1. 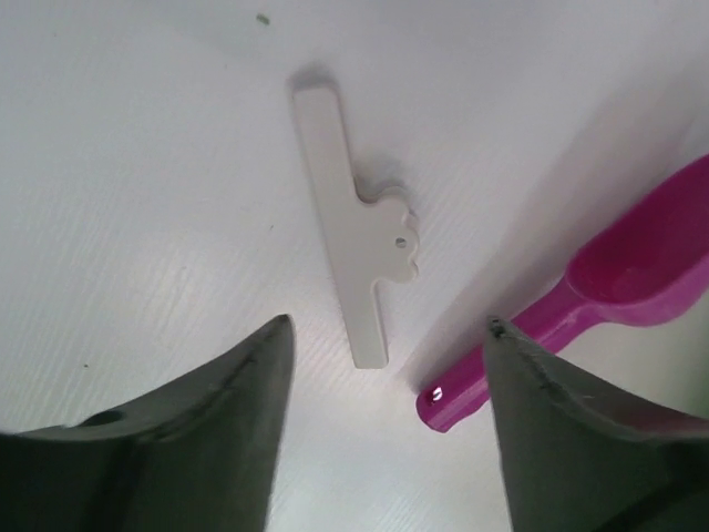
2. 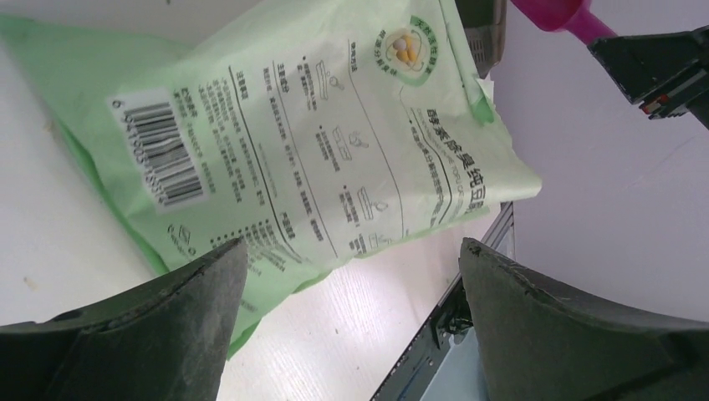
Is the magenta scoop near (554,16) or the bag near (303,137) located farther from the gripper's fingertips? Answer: magenta scoop
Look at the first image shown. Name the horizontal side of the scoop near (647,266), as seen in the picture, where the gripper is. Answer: left
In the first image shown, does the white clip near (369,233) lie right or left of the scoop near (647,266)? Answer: left
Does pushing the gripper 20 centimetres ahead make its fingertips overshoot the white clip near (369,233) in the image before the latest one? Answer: yes
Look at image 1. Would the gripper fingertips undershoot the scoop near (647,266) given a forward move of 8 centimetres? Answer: no
